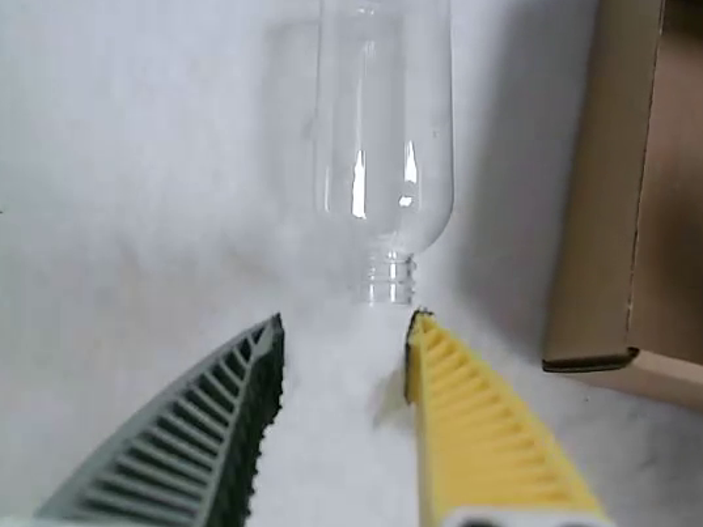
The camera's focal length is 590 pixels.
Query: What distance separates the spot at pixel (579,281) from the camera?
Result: 18.0 cm
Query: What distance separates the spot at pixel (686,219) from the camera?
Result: 20.4 cm
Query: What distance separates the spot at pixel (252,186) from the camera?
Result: 19.8 cm
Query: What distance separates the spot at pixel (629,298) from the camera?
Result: 14.7 cm
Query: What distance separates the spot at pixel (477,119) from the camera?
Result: 21.0 cm
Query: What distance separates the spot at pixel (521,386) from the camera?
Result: 19.0 cm
